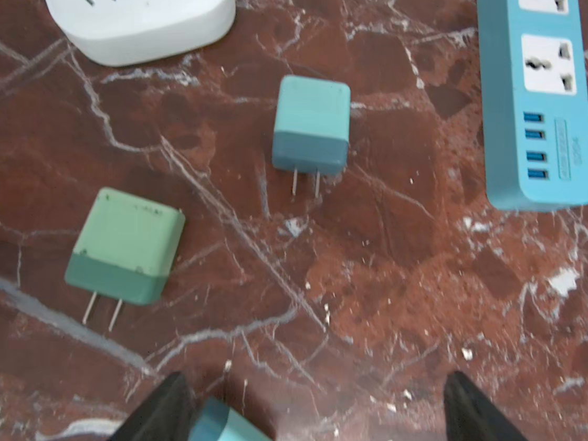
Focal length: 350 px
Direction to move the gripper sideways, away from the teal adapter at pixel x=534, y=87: left.
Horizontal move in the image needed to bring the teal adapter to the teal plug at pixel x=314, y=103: left.
